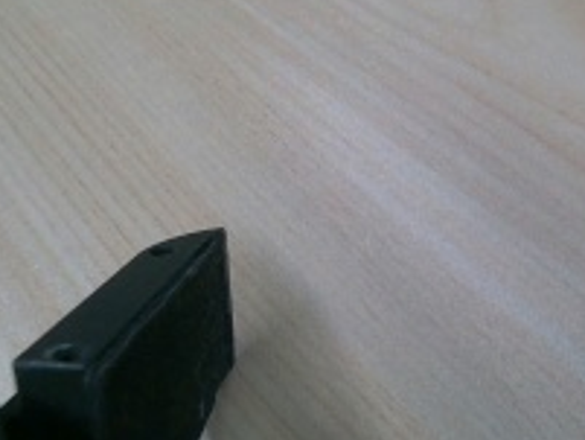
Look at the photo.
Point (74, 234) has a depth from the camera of 12.3 centimetres.
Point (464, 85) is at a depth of 12.6 centimetres.
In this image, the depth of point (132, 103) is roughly 13.6 centimetres.
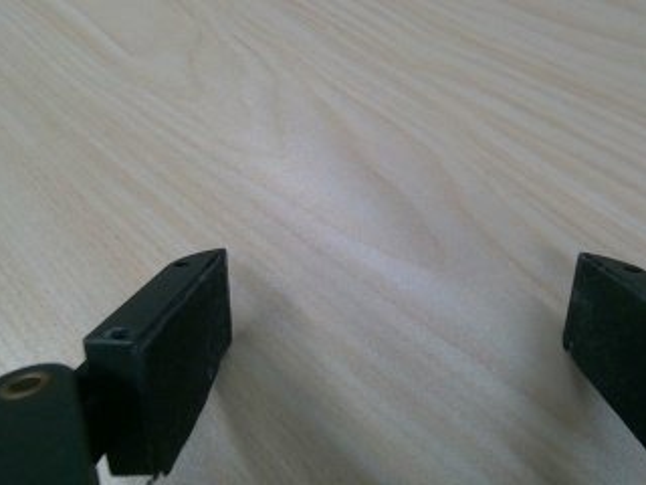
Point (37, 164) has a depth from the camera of 13.4 centimetres.
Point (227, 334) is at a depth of 10.2 centimetres.
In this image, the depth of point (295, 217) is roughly 12.0 centimetres.
